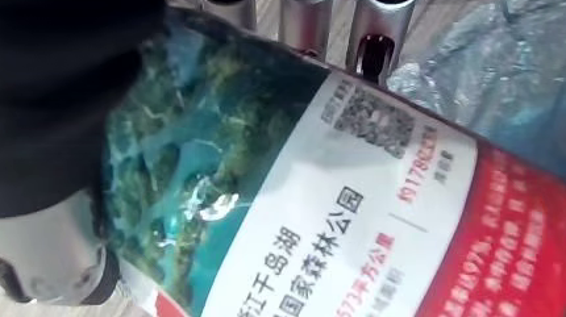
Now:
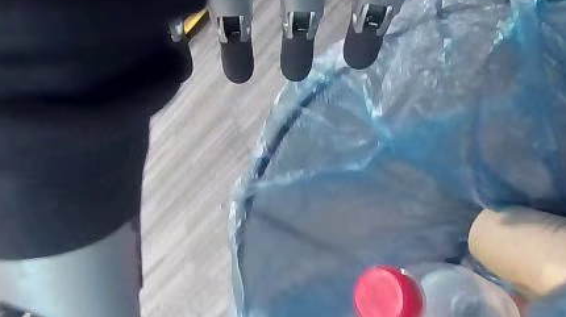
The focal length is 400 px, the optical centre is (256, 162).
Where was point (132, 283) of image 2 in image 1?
on the gripper
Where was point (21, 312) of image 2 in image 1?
on the gripper
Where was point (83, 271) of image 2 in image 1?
on the gripper
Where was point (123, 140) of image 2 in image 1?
on the gripper
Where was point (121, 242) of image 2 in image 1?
on the gripper
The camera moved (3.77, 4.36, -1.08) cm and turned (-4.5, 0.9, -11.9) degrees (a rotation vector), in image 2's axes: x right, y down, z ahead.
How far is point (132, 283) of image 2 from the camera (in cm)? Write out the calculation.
Same point in image 1: it moves with the camera, so can't triangulate
Depth: about 8.1 cm
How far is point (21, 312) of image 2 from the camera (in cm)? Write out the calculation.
Same point in image 1: it moves with the camera, so can't triangulate
Depth: about 6.6 cm
